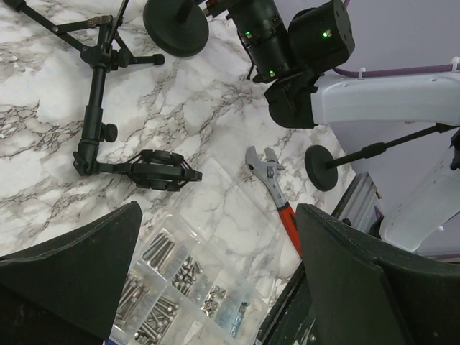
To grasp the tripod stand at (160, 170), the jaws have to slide left.
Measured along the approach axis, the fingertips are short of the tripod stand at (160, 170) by 111 millimetres.
